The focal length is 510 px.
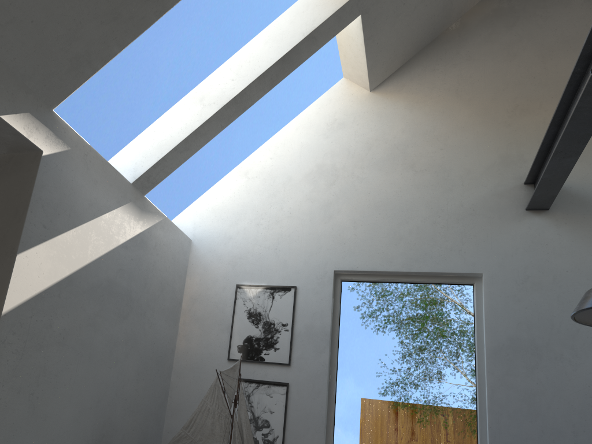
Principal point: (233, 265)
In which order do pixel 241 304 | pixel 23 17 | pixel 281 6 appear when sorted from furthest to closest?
pixel 281 6
pixel 241 304
pixel 23 17

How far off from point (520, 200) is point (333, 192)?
1.27 meters

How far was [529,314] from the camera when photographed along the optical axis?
3.20m

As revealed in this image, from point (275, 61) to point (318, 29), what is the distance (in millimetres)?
347

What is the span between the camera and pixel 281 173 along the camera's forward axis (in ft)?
13.4

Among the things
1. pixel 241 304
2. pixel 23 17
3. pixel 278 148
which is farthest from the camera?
pixel 278 148

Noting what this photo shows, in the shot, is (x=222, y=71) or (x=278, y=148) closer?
(x=222, y=71)

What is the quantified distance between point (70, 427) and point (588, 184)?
3570 mm

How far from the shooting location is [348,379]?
11.5 ft

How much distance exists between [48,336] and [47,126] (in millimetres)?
1046

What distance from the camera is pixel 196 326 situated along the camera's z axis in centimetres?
389

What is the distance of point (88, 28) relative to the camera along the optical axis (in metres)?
2.34

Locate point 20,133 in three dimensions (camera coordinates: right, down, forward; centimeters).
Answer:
(-98, -61, 234)

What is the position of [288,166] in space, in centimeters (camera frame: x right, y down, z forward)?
(46, -80, 409)

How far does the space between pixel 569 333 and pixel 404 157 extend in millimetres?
1606

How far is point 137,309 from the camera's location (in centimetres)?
335

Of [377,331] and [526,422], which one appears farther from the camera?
[377,331]

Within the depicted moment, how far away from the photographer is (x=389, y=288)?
362 centimetres

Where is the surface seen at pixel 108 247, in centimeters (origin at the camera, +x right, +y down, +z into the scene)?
(-75, -11, 302)

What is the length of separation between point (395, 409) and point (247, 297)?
1.29 m

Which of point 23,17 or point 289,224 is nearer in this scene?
point 23,17

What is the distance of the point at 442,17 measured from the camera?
389 cm

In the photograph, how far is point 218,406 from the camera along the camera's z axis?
3176 millimetres
